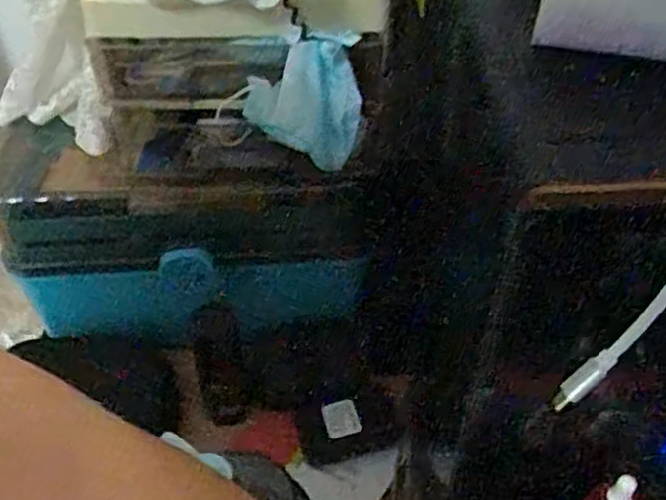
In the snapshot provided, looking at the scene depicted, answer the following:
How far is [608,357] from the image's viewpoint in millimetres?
287

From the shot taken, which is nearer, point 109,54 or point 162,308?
point 109,54

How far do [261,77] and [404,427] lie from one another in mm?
315

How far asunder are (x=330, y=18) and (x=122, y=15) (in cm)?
14.7

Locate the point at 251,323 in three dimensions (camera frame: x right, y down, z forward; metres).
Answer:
(-0.073, 0.066, 0.670)

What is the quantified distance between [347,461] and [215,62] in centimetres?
35.2

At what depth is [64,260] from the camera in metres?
0.656

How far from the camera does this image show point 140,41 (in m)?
0.549

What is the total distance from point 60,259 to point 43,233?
2.6 cm

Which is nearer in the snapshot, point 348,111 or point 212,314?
point 348,111

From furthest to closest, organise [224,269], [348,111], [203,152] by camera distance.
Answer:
1. [224,269]
2. [203,152]
3. [348,111]

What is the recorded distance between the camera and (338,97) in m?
0.533

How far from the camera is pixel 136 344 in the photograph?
67.3cm

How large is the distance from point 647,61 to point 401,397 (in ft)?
1.213

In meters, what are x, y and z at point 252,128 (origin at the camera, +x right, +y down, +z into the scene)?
(-0.060, -0.091, 0.565)

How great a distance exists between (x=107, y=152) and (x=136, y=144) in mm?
36

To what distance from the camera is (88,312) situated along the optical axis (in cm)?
66.8

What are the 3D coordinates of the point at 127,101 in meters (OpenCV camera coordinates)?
(-0.157, -0.113, 0.576)

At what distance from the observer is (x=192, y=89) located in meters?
0.569

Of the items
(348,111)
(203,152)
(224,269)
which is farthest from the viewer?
(224,269)

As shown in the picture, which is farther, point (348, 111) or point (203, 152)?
point (203, 152)

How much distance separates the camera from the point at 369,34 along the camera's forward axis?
532mm

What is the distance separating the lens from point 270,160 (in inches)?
23.36
